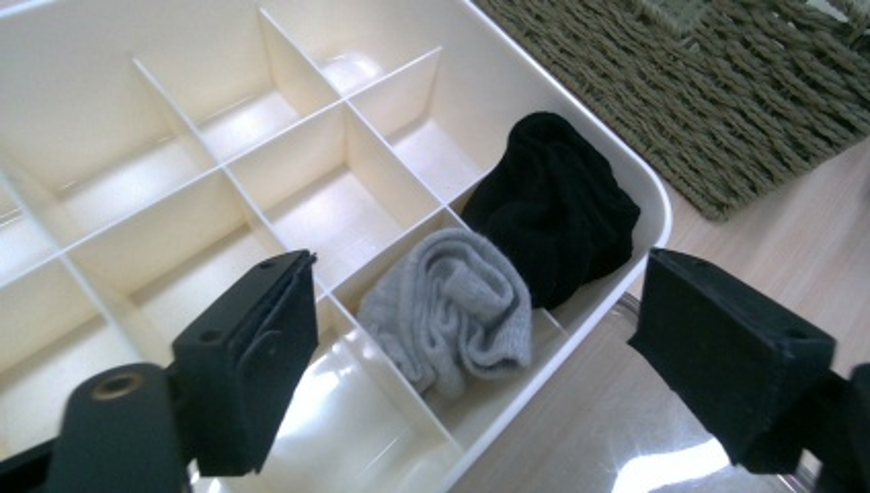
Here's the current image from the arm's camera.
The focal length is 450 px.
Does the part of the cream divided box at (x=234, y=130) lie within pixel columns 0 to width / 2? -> Yes.
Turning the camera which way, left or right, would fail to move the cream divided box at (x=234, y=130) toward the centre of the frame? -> Right.
